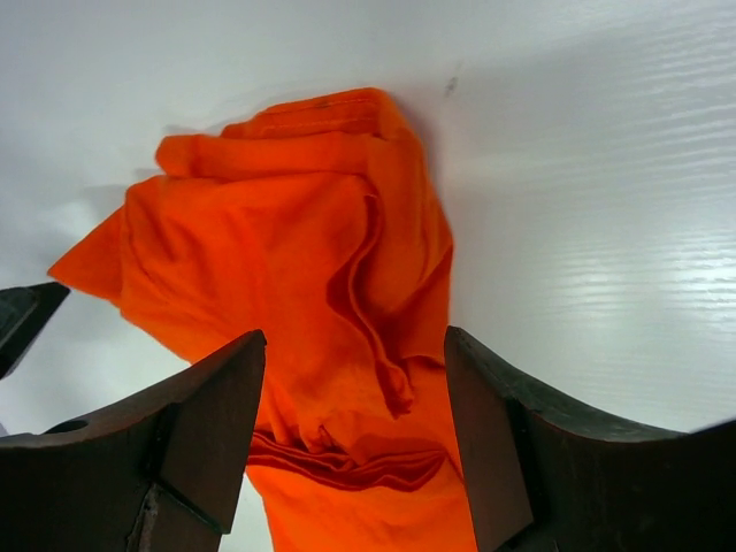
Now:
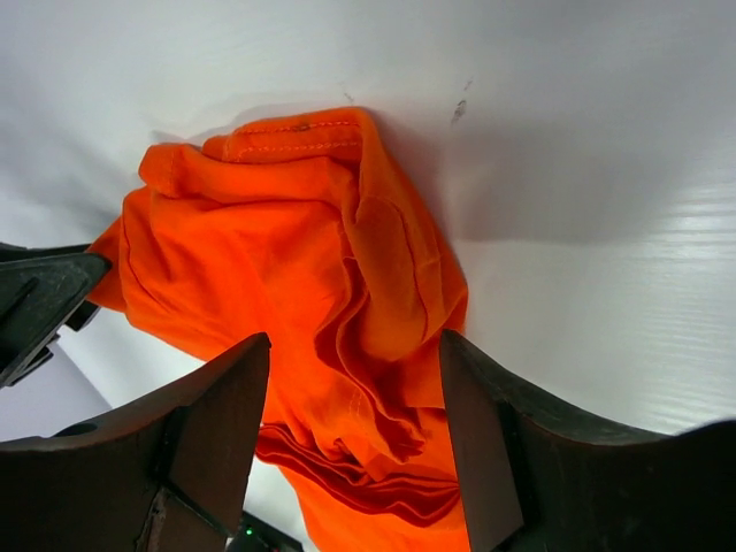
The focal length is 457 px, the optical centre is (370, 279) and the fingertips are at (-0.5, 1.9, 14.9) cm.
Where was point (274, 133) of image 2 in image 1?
[295, 112]
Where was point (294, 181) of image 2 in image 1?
[309, 153]
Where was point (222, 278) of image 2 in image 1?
[221, 259]
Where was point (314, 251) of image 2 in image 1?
[322, 220]
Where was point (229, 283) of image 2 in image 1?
[228, 264]
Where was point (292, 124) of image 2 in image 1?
[313, 103]
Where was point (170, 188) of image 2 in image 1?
[185, 169]
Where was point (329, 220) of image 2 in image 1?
[340, 183]
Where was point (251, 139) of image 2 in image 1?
[273, 118]
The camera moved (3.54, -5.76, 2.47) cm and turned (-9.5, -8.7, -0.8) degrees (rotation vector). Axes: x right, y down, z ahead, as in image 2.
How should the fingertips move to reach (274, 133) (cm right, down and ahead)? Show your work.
Match in image 1: (295, 112)
Lens distortion: small
Corrected for the turn = (295, 112) rotated by (9.5, 8.7, 0.8) degrees = (365, 22)
Parallax in y = 22 - 133 = -111 px
Pixels from centre = 22 - 279 = -257 px
Depth = (focal length · move down - pixels from centre · move ahead) / parallax = (457 · (-5.76) - (-257) · 2.47) / (-111) = (-2632.32 - (-634.79)) / (-111) = -1997.53 / (-111) = 18.0 cm
Right of the camera = (x - centre x) · depth / focal length = (274 - 370) · 18.0 / 457 = -3.8 cm
Down from the camera = (y - centre y) · depth / focal length = (133 - 279) · 18.0 / 457 = -5.8 cm
From the fingertips = (right, down, depth) - fingertips = (-3.8, -5.8, 18.0) - (-0.5, 1.9, 14.9) = (-3.3, -7.7, 3.1) cm
Between the fingers? no
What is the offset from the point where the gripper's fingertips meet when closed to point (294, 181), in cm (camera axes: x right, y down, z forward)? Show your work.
Match in image 1: (309, 153)
Lens distortion: small
Corrected for the turn = (309, 153) rotated by (9.5, 8.7, 0.8) degrees = (380, 68)
Parallax in y = 68 - 181 = -113 px
Pixels from centre = 68 - 279 = -211 px
Depth = (focal length · move down - pixels from centre · move ahead) / parallax = (457 · (-5.76) - (-211) · 2.47) / (-113) = (-2632.32 - (-521.17)) / (-113) = -2111.15 / (-113) = 18.7 cm
Right of the camera = (x - centre x) · depth / focal length = (294 - 370) · 18.7 / 457 = -3.1 cm
Down from the camera = (y - centre y) · depth / focal length = (181 - 279) · 18.7 / 457 = -4.0 cm
From the fingertips = (right, down, depth) - fingertips = (-3.1, -4.0, 18.7) - (-0.5, 1.9, 14.9) = (-2.6, -5.9, 3.8) cm
Between the fingers? no
